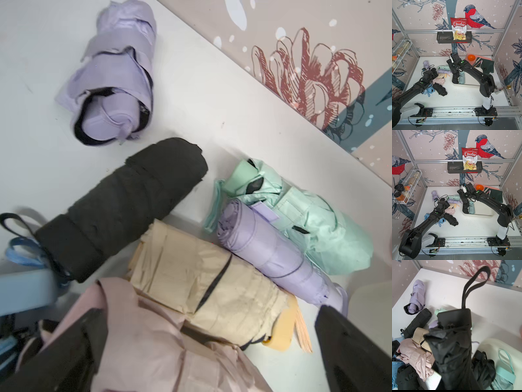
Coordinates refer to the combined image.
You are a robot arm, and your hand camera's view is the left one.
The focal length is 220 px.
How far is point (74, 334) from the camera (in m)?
0.076
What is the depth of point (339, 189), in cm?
39.7
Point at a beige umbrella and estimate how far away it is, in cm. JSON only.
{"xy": [207, 272], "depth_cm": 19.1}
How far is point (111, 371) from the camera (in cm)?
12.4
